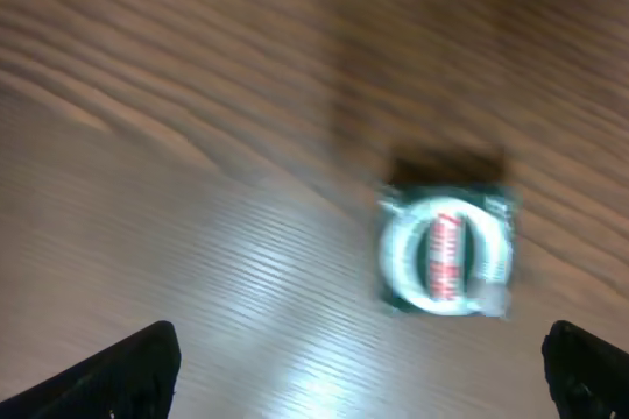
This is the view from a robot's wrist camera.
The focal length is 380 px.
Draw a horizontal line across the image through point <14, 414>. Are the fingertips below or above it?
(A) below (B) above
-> (B) above
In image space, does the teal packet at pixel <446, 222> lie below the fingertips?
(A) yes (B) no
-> (B) no
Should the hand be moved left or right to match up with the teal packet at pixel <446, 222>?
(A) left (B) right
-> (B) right
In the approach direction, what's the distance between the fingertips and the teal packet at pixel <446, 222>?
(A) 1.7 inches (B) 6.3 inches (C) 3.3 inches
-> (C) 3.3 inches
